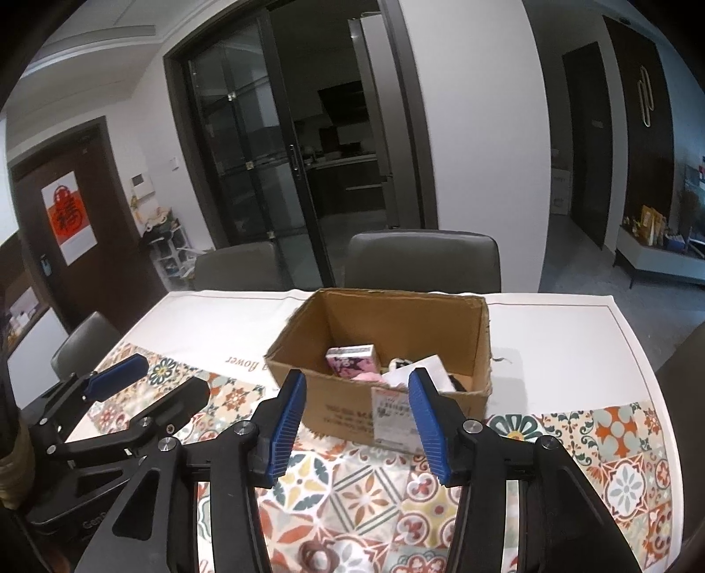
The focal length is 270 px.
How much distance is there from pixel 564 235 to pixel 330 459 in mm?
2962

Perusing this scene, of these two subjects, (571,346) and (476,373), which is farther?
(571,346)

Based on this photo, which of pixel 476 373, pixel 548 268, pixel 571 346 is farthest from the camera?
pixel 548 268

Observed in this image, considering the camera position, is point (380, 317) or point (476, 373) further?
point (380, 317)

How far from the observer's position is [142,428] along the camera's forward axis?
0.083 metres

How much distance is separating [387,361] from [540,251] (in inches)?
48.29

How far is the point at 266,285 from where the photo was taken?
0.745m

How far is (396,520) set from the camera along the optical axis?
23.4 cm

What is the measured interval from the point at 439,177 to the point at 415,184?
0.563ft

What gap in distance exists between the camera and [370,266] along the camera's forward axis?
0.641 meters

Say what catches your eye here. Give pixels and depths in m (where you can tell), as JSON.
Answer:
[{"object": "open cardboard box", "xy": [348, 407], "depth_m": 0.266}, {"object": "patterned tablecloth", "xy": [353, 489], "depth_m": 0.277}, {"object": "pink tissue packet", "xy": [350, 358], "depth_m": 0.379}, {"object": "brown hair tie", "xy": [317, 557]}]

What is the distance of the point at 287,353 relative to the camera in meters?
0.319

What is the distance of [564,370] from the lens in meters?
0.333

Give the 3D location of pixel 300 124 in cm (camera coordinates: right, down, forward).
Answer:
(-74.8, -241.7, 302.0)

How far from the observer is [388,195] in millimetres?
1492

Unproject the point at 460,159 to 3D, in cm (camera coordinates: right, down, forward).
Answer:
(46.9, -64.9, 103.5)

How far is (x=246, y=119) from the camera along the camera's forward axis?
1.264 m

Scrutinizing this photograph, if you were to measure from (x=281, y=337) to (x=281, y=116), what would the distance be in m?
1.419
